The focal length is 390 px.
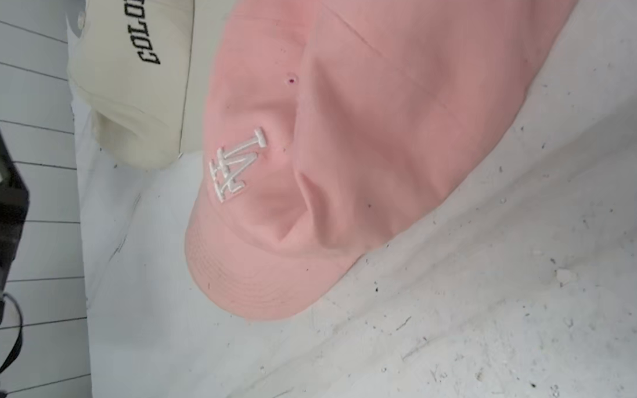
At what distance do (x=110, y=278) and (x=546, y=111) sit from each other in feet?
1.785

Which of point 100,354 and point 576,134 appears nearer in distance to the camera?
point 576,134

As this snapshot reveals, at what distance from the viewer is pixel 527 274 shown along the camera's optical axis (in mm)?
160

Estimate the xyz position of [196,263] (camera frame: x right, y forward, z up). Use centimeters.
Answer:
(-8.2, 29.3, -4.4)

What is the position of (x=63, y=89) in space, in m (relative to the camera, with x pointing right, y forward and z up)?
(-0.388, 0.737, 0.151)

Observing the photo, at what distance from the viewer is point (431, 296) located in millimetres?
197

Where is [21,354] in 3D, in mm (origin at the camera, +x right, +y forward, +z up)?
(-406, 618, -209)

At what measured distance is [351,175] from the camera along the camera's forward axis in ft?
0.561

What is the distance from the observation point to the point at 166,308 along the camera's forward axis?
0.430m

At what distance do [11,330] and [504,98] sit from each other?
706mm

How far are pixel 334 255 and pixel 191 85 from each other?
226mm

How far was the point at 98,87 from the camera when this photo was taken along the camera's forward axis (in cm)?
39.1

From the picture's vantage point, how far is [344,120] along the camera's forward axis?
0.166 m

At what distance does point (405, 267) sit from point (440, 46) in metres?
0.107

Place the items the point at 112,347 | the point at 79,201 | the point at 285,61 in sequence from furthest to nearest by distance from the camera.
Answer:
the point at 79,201, the point at 112,347, the point at 285,61

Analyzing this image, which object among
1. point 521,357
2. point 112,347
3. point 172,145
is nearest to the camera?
point 521,357

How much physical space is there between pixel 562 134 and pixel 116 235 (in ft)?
1.698

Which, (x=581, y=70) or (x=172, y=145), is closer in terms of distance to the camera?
(x=581, y=70)

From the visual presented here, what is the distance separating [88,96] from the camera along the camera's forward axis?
1.307 feet

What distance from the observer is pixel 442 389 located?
0.611 feet

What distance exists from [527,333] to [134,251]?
17.66 inches

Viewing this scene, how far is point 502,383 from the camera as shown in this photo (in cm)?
16.3

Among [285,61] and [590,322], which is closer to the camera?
[590,322]
